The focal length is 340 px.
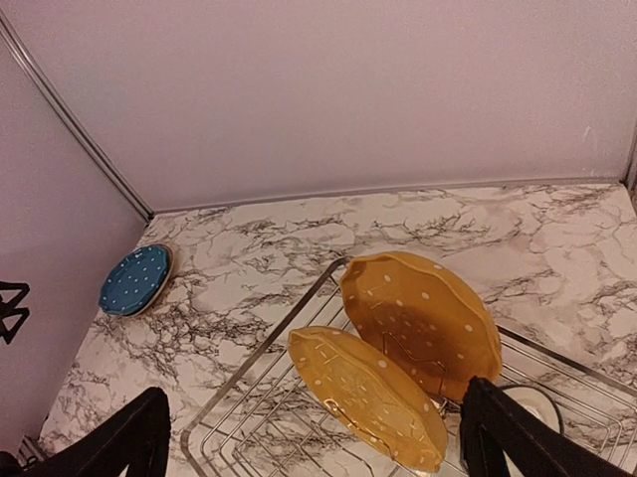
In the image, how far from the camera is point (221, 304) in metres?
0.591

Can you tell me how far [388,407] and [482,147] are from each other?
45.4cm

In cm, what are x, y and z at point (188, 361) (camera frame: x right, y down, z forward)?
(-20.7, 21.3, 53.4)

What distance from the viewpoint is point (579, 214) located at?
1.403 feet

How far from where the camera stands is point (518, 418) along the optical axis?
65mm

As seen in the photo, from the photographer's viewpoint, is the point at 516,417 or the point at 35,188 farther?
the point at 35,188

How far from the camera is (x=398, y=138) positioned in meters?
0.556

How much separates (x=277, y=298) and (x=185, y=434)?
269 millimetres

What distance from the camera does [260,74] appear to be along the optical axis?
1.728ft

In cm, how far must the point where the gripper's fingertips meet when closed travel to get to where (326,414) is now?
35.1

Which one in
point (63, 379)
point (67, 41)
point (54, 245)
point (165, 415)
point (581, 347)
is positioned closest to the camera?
point (165, 415)

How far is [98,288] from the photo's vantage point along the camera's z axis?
2.646 ft

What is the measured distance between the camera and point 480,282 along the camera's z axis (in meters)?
0.437

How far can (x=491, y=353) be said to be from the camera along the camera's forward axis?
25.4 centimetres

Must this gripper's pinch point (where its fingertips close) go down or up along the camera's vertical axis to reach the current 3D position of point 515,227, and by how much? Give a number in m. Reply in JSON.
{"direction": "up", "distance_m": 0.066}

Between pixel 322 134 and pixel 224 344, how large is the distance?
39.9cm

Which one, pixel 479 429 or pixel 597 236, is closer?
pixel 479 429

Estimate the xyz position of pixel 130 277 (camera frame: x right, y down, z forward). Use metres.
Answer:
(-0.407, 0.094, 0.704)

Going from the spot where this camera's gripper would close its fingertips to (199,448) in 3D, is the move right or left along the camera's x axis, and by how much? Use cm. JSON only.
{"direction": "left", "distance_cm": 16.3}

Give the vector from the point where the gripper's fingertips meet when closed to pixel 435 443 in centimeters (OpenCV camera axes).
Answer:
(9.3, 10.5, 12.1)

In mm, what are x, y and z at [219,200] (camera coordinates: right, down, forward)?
(-220, -87, 809)

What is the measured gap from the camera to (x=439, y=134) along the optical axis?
52.5 centimetres

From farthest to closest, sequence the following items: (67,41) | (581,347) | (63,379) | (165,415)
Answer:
(63,379)
(67,41)
(581,347)
(165,415)

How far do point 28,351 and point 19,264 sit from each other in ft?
0.680

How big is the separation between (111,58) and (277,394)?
27.37 inches

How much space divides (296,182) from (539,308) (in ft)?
1.678

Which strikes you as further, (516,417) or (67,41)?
(67,41)
